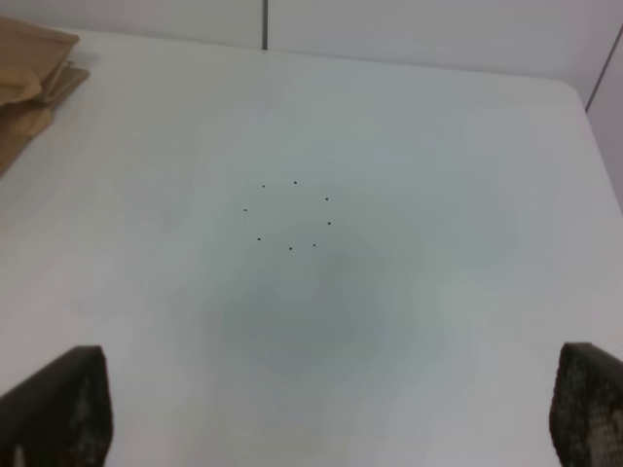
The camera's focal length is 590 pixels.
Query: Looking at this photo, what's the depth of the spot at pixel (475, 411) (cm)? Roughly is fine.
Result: 41 centimeters
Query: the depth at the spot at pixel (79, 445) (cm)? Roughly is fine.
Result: 10 centimeters
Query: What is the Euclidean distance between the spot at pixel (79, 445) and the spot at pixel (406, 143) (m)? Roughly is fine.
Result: 0.54 meters
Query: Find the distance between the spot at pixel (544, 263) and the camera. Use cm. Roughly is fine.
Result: 51 centimeters
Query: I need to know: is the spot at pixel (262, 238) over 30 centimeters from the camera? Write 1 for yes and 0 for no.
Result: 1
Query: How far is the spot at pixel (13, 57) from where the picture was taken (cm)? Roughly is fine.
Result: 61 centimeters
